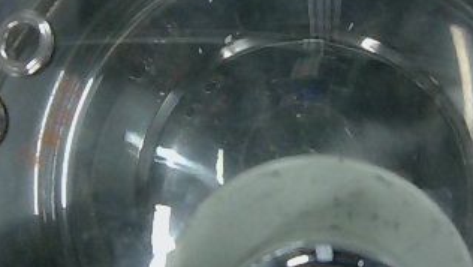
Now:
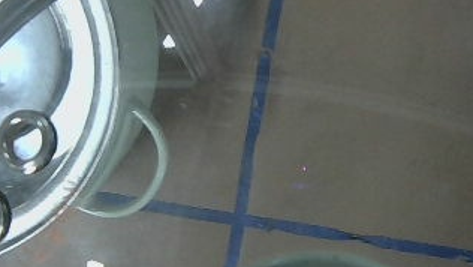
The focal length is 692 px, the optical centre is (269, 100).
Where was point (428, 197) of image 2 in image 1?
out of view
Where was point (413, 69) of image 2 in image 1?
out of view
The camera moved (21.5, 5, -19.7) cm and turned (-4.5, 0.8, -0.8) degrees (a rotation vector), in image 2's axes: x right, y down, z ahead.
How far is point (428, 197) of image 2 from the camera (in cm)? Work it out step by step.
In image 1: out of view, so can't triangulate
Estimated depth ~ 53.1 cm
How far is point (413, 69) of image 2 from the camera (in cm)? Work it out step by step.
In image 1: out of view, so can't triangulate
Estimated depth ~ 48.2 cm
